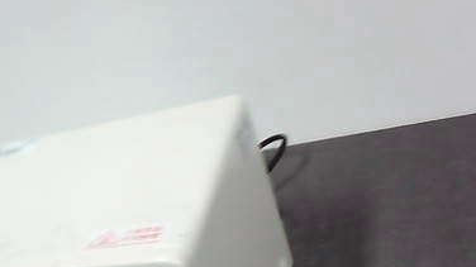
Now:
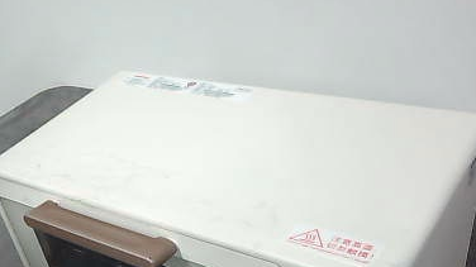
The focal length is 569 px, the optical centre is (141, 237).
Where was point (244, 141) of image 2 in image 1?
[37, 180]
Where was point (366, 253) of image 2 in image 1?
[156, 234]
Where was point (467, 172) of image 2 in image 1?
[237, 143]
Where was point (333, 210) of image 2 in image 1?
[124, 209]
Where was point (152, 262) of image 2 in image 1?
out of view
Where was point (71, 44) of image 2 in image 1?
out of view
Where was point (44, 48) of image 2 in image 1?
out of view
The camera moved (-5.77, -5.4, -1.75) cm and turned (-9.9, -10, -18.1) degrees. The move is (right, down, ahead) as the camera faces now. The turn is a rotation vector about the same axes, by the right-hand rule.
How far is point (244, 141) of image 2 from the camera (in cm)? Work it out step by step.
In image 1: (37, 180)
Lens distortion: small
Corrected for the turn = (37, 180) rotated by (9.9, 10, 18.1) degrees = (173, 66)
Disparity in y = 66 - 141 = -75 px
Pixels from centre = 66 - 237 = -171 px
Depth = (focal length * move down - pixels from centre * move ahead) / disparity = (569 * (-5.4) - (-171) * (-1.75)) / (-75) = (-3072.6 - 299.25) / (-75) = -3371.85 / (-75) = 45.0 cm
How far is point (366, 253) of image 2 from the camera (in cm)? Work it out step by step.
In image 1: (156, 234)
Lens distortion: small
Corrected for the turn = (156, 234) rotated by (9.9, 10, 18.1) degrees = (272, 156)
Disparity in y = 156 - 253 = -97 px
Pixels from centre = 156 - 237 = -81 px
Depth = (focal length * move down - pixels from centre * move ahead) / disparity = (569 * (-5.4) - (-81) * (-1.75)) / (-97) = (-3072.6 - 141.75) / (-97) = -3214.35 / (-97) = 33.1 cm
